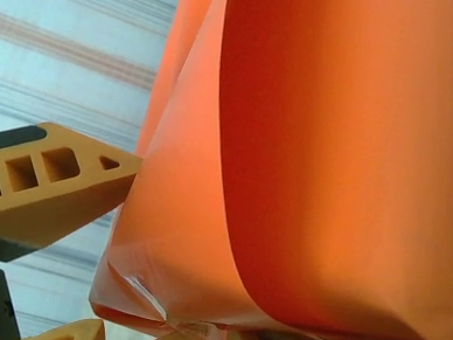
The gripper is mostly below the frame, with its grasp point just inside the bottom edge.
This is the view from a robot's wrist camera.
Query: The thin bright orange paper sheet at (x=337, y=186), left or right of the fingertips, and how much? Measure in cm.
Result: 1.8 cm to the right
